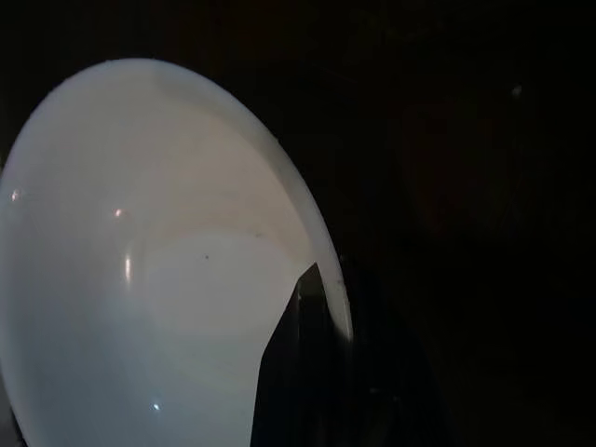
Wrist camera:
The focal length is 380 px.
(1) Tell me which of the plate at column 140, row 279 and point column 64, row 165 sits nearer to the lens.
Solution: point column 64, row 165
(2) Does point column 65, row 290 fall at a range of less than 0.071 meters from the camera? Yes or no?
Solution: No
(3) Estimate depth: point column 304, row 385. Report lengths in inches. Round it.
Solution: 3
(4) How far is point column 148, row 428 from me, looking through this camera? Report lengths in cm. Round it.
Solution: 16
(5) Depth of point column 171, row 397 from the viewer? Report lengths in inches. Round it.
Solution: 6
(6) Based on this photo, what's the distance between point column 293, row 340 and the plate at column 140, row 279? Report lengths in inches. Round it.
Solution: 4
